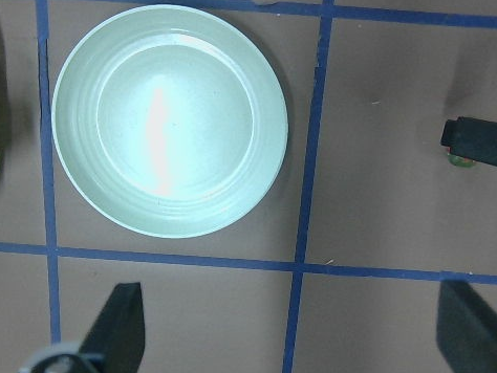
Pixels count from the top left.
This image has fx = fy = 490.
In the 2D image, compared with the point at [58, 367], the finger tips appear higher.
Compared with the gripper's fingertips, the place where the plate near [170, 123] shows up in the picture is higher.
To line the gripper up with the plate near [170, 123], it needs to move 0.09 m to the left.
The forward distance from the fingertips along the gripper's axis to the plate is 0.28 m.
